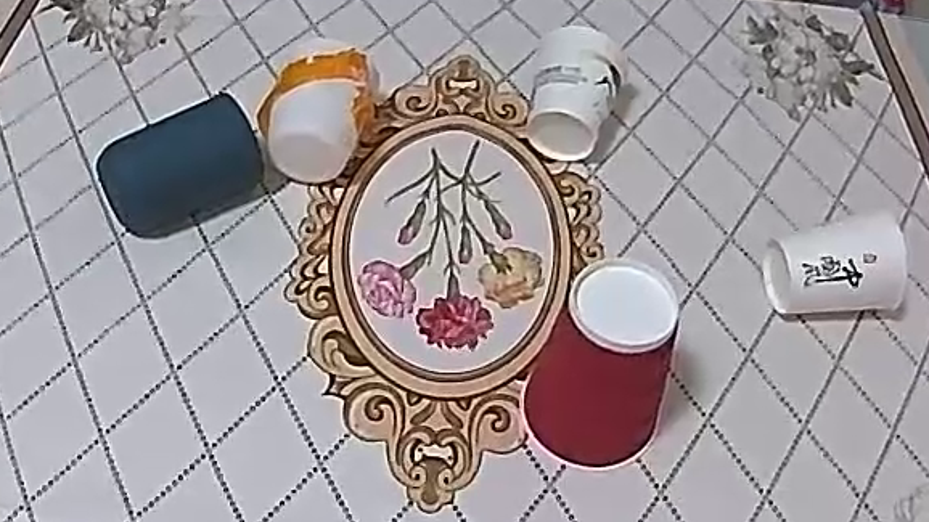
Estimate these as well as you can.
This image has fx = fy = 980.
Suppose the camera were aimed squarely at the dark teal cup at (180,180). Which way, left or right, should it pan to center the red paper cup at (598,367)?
right
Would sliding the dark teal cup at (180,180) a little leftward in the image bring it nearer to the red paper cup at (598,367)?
no
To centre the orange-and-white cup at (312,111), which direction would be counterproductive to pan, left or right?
right
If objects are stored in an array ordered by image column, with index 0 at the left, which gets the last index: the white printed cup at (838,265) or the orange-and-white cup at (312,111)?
the white printed cup
